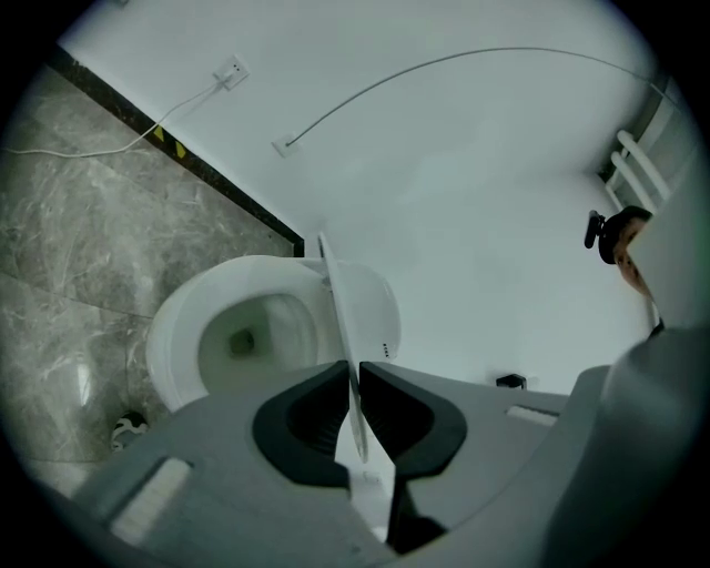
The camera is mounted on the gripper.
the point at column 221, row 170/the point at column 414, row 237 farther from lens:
point at column 414, row 237
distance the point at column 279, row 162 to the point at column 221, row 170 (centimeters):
26.5
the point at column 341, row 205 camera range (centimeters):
93.5
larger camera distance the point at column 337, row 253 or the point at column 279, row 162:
point at column 337, row 253
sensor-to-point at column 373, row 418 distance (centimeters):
8.7
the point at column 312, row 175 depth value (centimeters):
70.9
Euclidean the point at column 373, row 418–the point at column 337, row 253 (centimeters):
100.4
